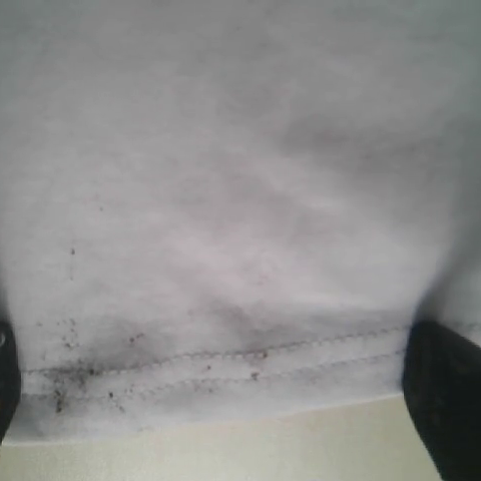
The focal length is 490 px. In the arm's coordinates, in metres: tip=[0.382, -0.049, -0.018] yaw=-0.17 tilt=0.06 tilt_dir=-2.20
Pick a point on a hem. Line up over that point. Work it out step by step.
Hem: at (234, 374)
Where the gripper would land: (216, 352)
Error right in the image ≈ 0.005 m
Error up in the image ≈ -0.006 m
Image right, in the arm's axes = (cos(yaw), sin(yaw)) = (cos(-0.17), sin(-0.17)) = (0.986, -0.169)
Image up, in the arm's axes = (-sin(yaw), cos(yaw)) = (0.169, 0.986)
Move = error right × image right + error up × image up = 0.005 × (0.986, -0.169) + (-0.006) × (0.169, 0.986) = (0.004, -0.007) m
Goal = tip + move = (0.382, -0.049) + (0.004, -0.007) = (0.386, -0.056) m
Distance to move = √(0.004² + (-0.007)²) = 0.008 m
Already lined up (within 0.02 m)? 0.008 < 0.02, so yes
